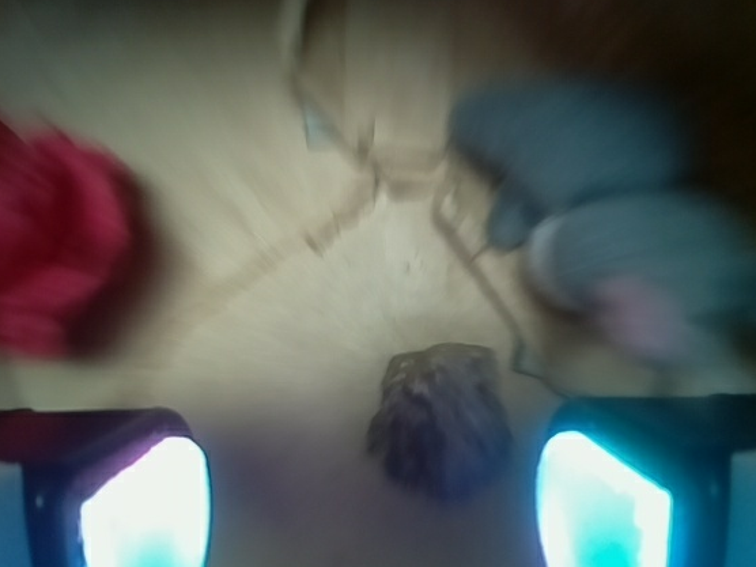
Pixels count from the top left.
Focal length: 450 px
Q: how far the red ruffled paper flower at x=33, y=268 from the small dark brown faceted rock at x=439, y=420
In centimetres, please. Number only.
A: 9.2
Q: Before the grasp: does the small dark brown faceted rock fit within a 5.1 cm grip aperture? (Y/N)
A: Y.
Q: Which is nearest the camera out of the small dark brown faceted rock and the red ruffled paper flower?
A: red ruffled paper flower
